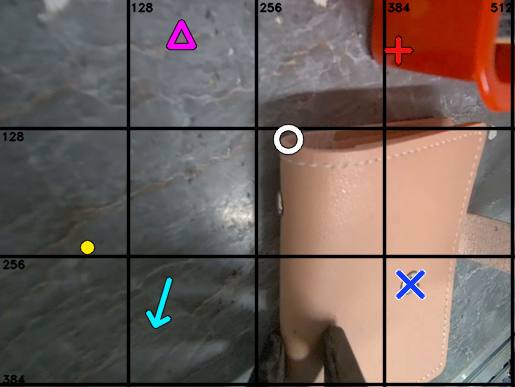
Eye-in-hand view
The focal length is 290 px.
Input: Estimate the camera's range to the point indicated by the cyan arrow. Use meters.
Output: ~0.082 m
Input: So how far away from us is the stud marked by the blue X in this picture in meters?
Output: ~0.097 m
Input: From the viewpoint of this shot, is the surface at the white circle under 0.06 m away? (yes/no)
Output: no
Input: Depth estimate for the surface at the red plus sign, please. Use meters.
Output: ~0.071 m
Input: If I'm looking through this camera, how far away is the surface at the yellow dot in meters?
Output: ~0.070 m
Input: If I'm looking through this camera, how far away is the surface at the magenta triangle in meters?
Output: ~0.065 m
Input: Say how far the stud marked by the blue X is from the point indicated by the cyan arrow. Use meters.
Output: ~0.081 m
